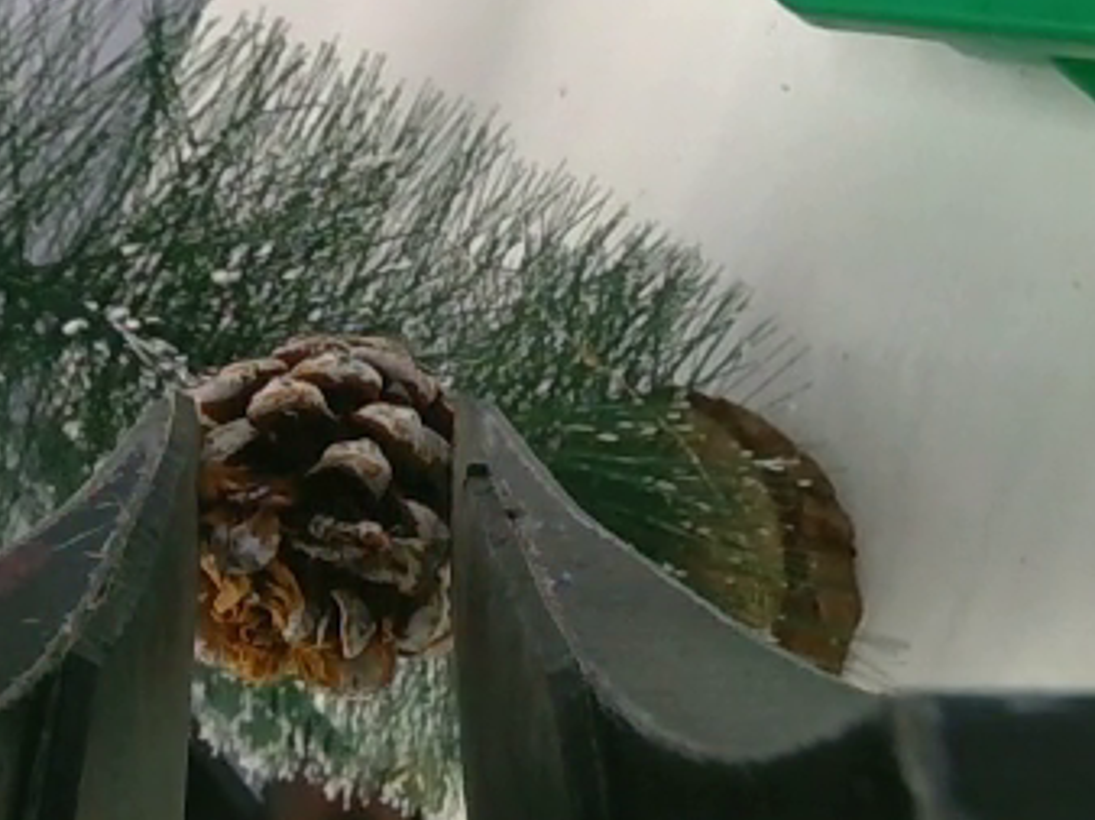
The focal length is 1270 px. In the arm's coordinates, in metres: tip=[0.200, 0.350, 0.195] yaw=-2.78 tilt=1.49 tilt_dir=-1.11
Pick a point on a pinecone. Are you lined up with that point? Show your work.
Pinecone: pixel (328, 439)
Where the gripper would land if it went straight down: (1062, 680)
Gap right in the image ≈ 0.007 m, ignoring height (the point only appears left of the landing spot because of the viewpoint)
Gap up in the image ≈ -0.005 m, ignoring height (the point only appears above the landing spot because of the viewpoint)
Image right, in the arm's axes = (cos(yaw), sin(yaw)) = (cos(-2.78), sin(-2.78)) = (-0.935, -0.354)
Image up, in the arm's axes = (-sin(yaw), cos(yaw)) = (0.354, -0.935)
Move = gap right × image right + gap up × image up = 0.007 × (-0.935, -0.354) + (-0.005) × (0.354, -0.935) = (-0.008, 0.002) m
New position = tip + move = (0.200, 0.350) + (-0.008, 0.002) = (0.192, 0.352) m
Length of the move = √((-0.008)² + 0.002²) = 0.008 m
Lined up (within 0.02 m)? 0.008 < 0.02, so yes
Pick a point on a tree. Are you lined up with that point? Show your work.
Tree: pixel (34, 196)
Where the gripper would land if it went straight down: (1062, 680)
Gap right in the image ≈ -0.046 m
Gap up in the image ≈ 0.050 m
Image right, in the arm's axes = (cos(yaw), sin(yaw)) = (cos(-2.78), sin(-2.78)) = (-0.935, -0.354)
Image up, in the arm's axes = (-sin(yaw), cos(yaw)) = (0.354, -0.935)
Move = gap right × image right + gap up × image up = -0.046 × (-0.935, -0.354) + 0.050 × (0.354, -0.935) = (0.061, -0.030) m
New position = tip + move = (0.200, 0.350) + (0.061, -0.030) = (0.261, 0.320) m
Length of the move = √(0.061² + (-0.030)²) = 0.068 m
Lined up (within 0.02 m)? 0.068 ≥ 0.02, so no
